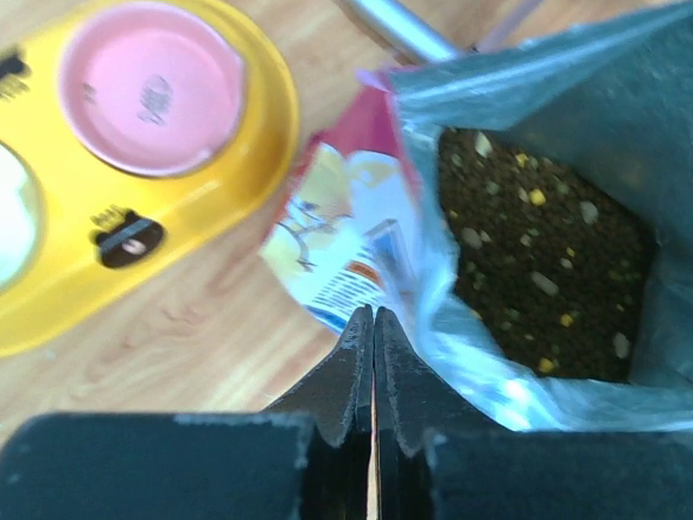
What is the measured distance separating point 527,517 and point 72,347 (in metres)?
0.460

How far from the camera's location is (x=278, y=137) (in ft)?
1.418

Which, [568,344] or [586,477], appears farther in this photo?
[568,344]

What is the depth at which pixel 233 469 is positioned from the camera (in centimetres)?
3.3

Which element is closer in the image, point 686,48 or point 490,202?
point 686,48

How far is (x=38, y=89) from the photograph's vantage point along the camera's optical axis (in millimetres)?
387

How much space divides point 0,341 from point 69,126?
173 millimetres

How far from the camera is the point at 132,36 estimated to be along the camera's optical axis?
406 millimetres

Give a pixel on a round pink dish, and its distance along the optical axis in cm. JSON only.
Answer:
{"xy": [152, 88], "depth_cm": 41.1}

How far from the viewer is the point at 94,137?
38.8cm

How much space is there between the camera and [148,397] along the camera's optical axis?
1.410 feet

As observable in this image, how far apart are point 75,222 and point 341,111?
23.0 centimetres

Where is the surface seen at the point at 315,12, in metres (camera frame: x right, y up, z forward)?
(-0.027, 0.220, 0.456)

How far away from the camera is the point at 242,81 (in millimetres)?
396

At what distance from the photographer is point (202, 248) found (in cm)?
43.8

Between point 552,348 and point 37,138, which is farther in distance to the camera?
point 37,138

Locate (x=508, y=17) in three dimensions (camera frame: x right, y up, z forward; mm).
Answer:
(148, 222, 457)

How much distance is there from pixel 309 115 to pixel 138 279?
0.198 m

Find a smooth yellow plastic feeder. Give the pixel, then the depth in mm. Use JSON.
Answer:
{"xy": [259, 158], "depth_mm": 420}
